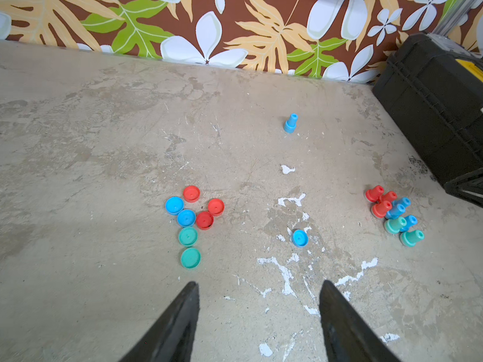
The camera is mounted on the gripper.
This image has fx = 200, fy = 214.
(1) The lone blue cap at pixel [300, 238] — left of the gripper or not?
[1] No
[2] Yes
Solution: [1]
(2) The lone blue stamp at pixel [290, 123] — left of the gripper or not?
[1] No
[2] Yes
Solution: [1]
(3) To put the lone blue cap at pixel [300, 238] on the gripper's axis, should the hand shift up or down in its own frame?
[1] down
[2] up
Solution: [1]
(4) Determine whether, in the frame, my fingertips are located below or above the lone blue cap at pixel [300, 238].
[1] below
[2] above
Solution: [1]
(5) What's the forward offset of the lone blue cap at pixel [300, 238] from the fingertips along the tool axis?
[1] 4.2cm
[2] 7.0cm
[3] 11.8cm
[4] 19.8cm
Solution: [4]
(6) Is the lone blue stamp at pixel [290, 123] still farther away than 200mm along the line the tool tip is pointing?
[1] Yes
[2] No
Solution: [1]
